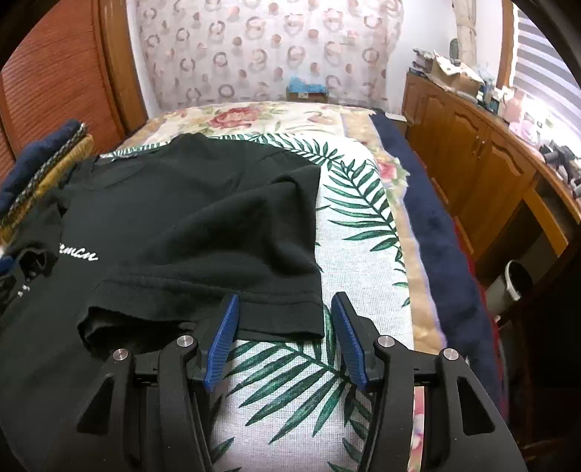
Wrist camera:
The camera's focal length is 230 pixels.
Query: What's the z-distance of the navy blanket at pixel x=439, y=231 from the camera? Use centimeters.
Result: 51.4
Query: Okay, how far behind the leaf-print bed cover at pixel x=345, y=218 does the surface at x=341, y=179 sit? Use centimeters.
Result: 3.4
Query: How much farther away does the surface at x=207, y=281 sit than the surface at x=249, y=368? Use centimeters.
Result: 2.1
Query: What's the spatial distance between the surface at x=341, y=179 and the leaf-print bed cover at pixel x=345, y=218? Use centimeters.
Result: 5.2
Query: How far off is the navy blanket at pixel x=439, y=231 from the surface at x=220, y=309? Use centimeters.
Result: 59.6
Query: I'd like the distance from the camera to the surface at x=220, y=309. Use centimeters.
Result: 10.2
